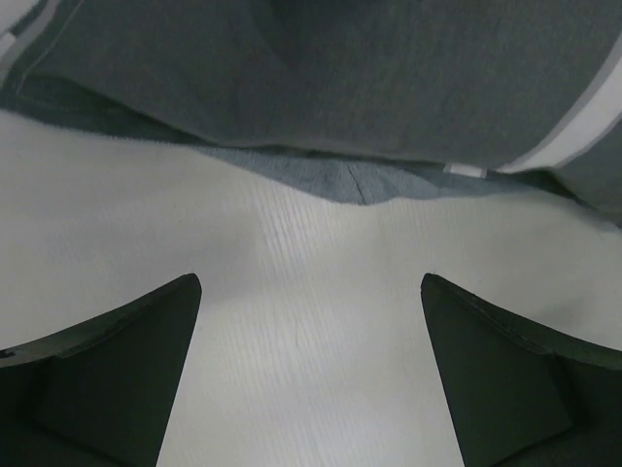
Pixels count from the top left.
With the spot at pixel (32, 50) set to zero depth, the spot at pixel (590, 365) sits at -16.5 centimetres.
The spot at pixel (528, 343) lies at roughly 8.0 centimetres from the camera.
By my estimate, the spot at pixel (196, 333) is 28.9 centimetres from the camera.
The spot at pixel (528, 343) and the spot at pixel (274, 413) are 28.6 centimetres apart.
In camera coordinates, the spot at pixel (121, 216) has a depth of 26.6 centimetres.
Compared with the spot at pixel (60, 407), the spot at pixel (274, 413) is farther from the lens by 25.5 centimetres.
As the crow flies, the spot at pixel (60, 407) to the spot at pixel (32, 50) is 25.0 centimetres.
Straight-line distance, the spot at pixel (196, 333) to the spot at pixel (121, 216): 10.2 centimetres.
